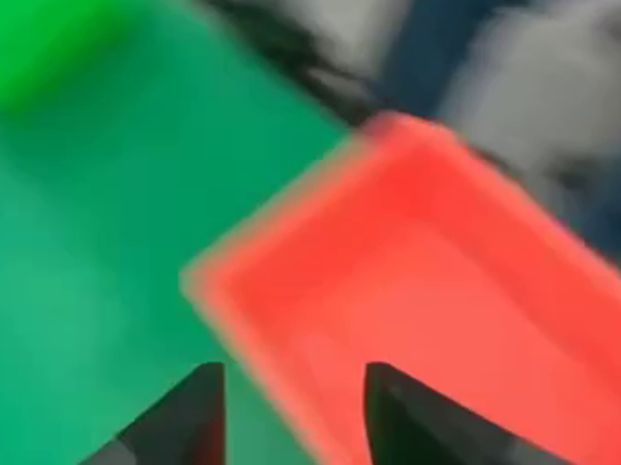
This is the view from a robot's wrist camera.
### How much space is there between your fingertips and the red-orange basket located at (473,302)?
0.180 metres.

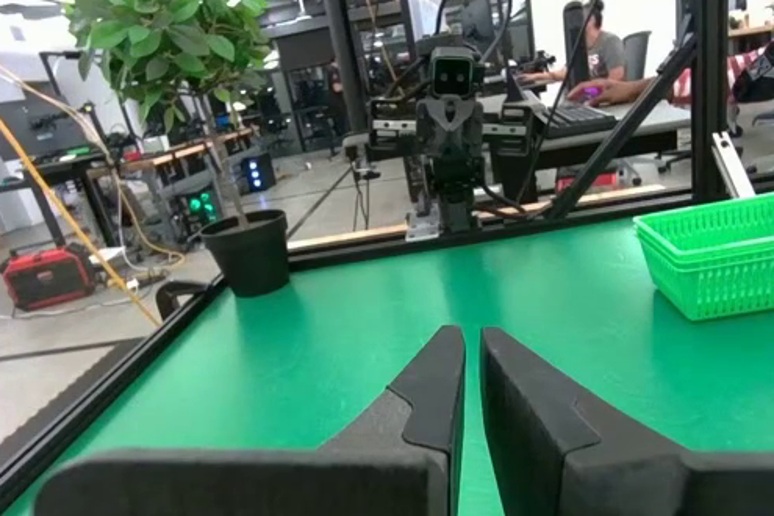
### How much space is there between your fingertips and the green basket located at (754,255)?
0.408 metres.

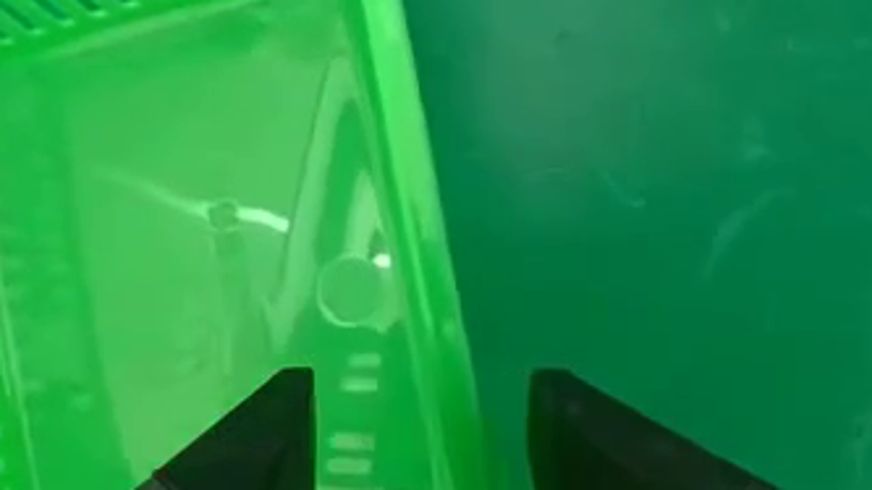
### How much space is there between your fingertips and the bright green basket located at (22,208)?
0.114 metres.

